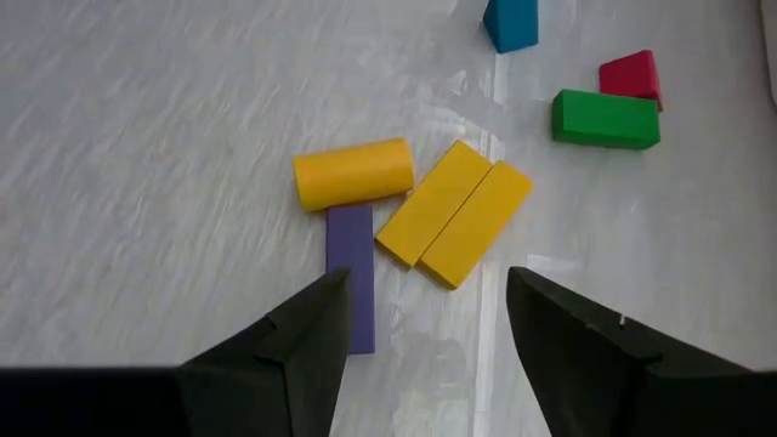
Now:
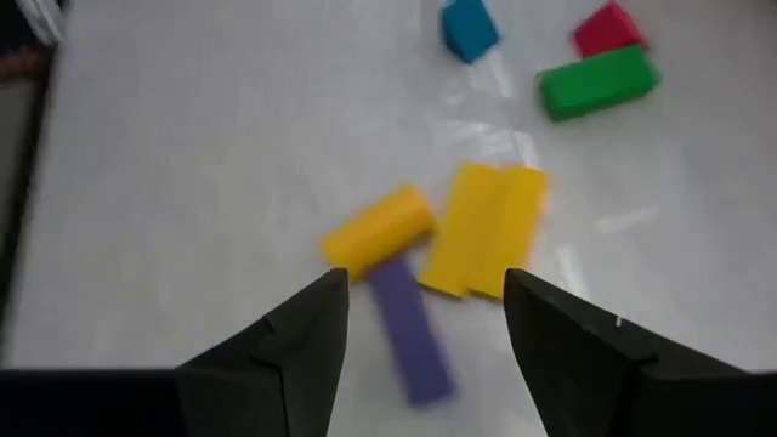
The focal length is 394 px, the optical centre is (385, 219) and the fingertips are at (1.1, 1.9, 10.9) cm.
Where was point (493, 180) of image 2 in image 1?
[481, 169]
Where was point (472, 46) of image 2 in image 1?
[511, 39]
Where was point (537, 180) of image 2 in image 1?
[523, 185]
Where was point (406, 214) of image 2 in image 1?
[390, 167]
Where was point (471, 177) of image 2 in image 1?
[460, 159]
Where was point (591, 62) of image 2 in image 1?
[609, 99]
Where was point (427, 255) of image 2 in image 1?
[392, 214]
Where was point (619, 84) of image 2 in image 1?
[625, 130]
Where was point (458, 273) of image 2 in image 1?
[417, 244]
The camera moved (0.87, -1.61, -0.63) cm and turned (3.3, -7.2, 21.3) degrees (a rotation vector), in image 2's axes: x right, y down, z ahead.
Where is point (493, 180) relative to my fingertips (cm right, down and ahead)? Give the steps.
Match in image 1: (481, 169)
Lens distortion: small
With the camera's turn undone = (481, 169) rotated by (-3.3, 7.2, -21.3) degrees = (512, 149)
Disparity in y = 149 - 180 = -31 px
Pixels from centre = 149 - 219 = -70 px
Depth = (focal length * move down - pixels from centre * move ahead) / disparity = (394 * (-1.61) - (-70) * (-0.63)) / (-31) = (-634.34 - 44.1) / (-31) = -678.44 / (-31) = 21.9 cm
Right of the camera = (x - centre x) * depth / focal length = (493 - 385) * 21.9 / 394 = 6.0 cm
Down from the camera = (y - centre y) * depth / focal length = (180 - 219) * 21.9 / 394 = -2.2 cm
From the fingertips = (right, down, depth) - fingertips = (6.0, -2.2, 21.9) - (1.1, 1.9, 10.9) = (4.9, -4.1, 11.0) cm
Between the fingers? no
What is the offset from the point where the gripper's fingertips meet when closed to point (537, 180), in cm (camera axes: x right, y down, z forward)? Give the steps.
Match in image 1: (523, 185)
Lens distortion: small
With the camera's turn undone = (523, 185) rotated by (-3.3, 7.2, -21.3) degrees = (560, 147)
Disparity in y = 147 - 180 = -33 px
Pixels from centre = 147 - 219 = -72 px
Depth = (focal length * move down - pixels from centre * move ahead) / disparity = (394 * (-1.61) - (-72) * (-0.63)) / (-33) = (-634.34 - 45.36) / (-33) = -679.7 / (-33) = 20.6 cm
Right of the camera = (x - centre x) * depth / focal length = (537 - 385) * 20.6 / 394 = 7.9 cm
Down from the camera = (y - centre y) * depth / focal length = (180 - 219) * 20.6 / 394 = -2.0 cm
From the fingertips = (right, down, depth) - fingertips = (7.9, -2.0, 20.6) - (1.1, 1.9, 10.9) = (6.8, -3.9, 9.7) cm
Between the fingers? no
